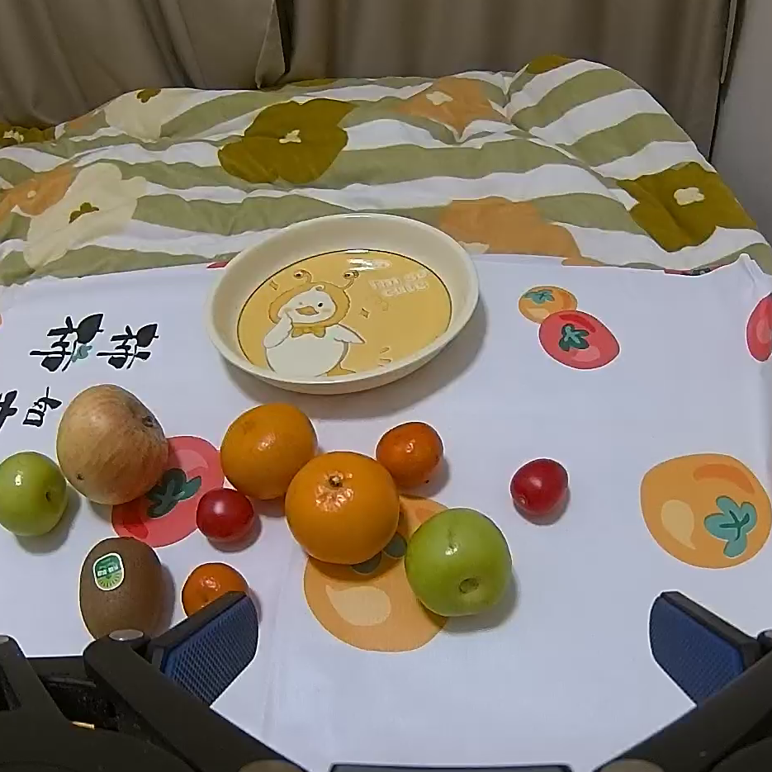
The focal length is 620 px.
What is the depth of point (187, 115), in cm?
108.2
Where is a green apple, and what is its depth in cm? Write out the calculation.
Position in the image: (460, 564)
Opposite edges: (434, 515), (482, 610)
Apparent span = √((482 − 434)² + (610 − 515)²) = 106 px
Real span ≈ 5.2 cm
Distance = focal length × real span / apparent span = 620 × 5.2 / 106 = 30.4 cm
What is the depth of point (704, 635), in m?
0.105
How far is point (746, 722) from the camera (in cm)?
6.4
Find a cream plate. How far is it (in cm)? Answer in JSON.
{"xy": [340, 303], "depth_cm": 45.6}
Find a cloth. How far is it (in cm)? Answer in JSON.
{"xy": [556, 158], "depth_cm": 87.9}
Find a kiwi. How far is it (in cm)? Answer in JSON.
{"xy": [120, 590], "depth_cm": 27.9}
